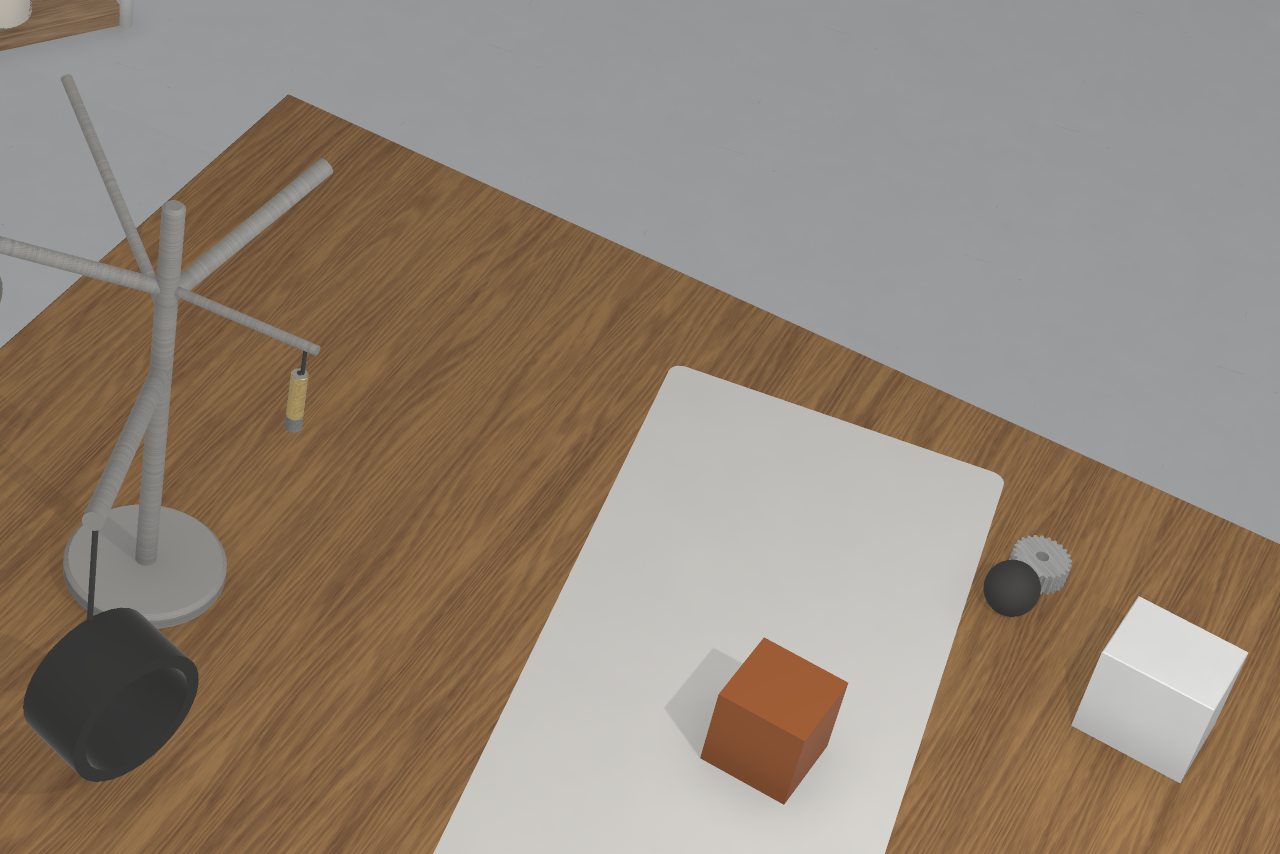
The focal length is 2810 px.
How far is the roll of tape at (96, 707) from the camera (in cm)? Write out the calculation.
Physical size ≈ 9.2 cm
Endpoints: (54, 750), (166, 638)
Apparent size = √((166 - 54)² + (750 - 638)²) = 158 px
Depth = focal length · physical size / apparent size = 2810 · 9.2 / 158 = 163.6 cm
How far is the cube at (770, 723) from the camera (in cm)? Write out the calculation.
Physical size ≈ 8.7 cm
Endpoints: (740, 779), (806, 660)
Apparent size = √((806 - 740)² + (779 - 660)²) = 136 px
Depth = focal length · physical size / apparent size = 2810 · 8.7 / 136 = 179.8 cm
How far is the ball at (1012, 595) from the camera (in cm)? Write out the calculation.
Physical size ≈ 3.9 cm
Endpoints: (1012, 560), (1012, 616)
Apparent size = 616 - 560 = 56 px
Depth = focal length · physical size / apparent size = 2810 · 3.9 / 56 = 195.7 cm
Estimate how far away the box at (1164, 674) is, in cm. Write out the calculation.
Physical size ≈ 9.8 cm
Endpoints: (1124, 753), (1191, 623)
Apparent size = √((1191 - 1124)² + (753 - 623)²) = 146 px
Depth = focal length · physical size / apparent size = 2810 · 9.8 / 146 = 188.6 cm
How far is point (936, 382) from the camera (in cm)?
336.5
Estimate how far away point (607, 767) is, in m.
1.801
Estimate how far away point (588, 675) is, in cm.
185.7
